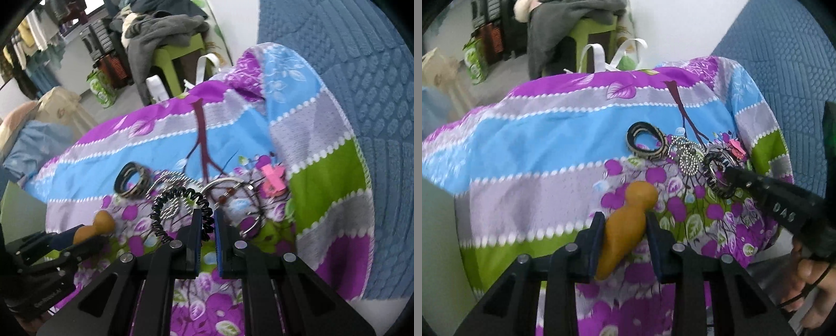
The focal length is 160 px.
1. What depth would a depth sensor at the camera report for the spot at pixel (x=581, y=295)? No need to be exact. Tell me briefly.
Around 10 centimeters.
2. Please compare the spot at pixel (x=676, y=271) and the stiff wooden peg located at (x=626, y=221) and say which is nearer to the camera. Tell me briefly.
Should be the spot at pixel (x=676, y=271).
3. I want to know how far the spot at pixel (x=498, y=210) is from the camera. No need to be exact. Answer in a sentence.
It's about 10 centimeters away.
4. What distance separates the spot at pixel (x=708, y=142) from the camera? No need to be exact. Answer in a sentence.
The depth is 22 centimeters.
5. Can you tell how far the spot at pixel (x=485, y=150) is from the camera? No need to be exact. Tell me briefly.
Roughly 11 centimeters.
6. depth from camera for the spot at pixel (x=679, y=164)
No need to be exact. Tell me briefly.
18 centimeters or so.
